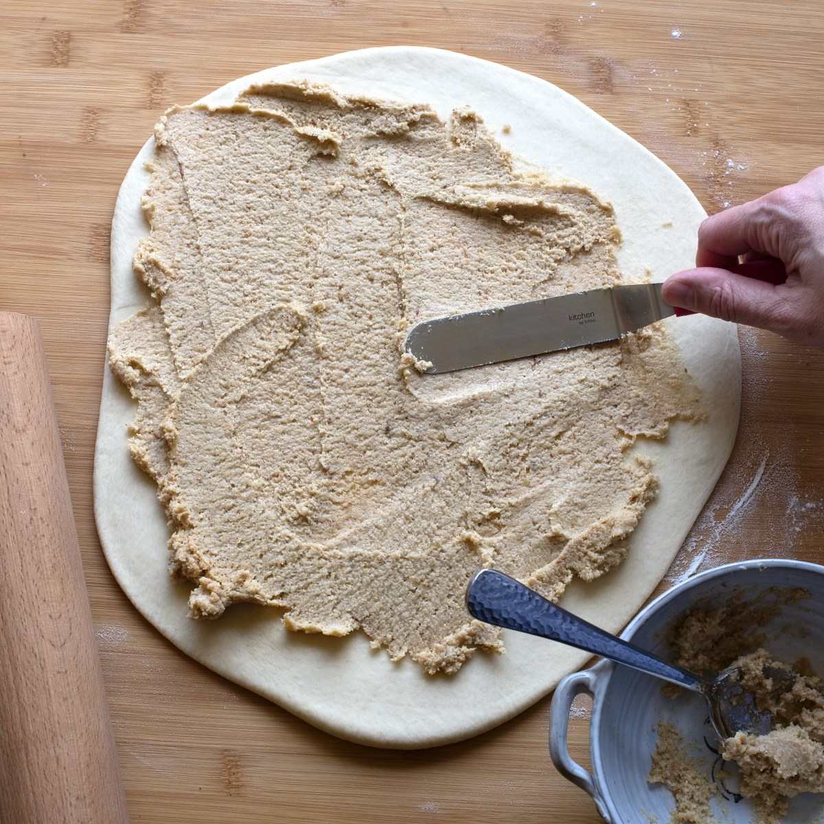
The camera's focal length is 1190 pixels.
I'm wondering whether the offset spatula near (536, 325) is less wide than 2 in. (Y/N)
Y
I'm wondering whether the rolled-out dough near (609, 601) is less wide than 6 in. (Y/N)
N
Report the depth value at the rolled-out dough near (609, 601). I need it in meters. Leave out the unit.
0.613
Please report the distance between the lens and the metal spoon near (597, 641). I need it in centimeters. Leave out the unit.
54.3
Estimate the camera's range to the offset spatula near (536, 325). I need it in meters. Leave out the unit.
0.624
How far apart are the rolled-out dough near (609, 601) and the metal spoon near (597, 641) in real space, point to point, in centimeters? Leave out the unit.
7.2
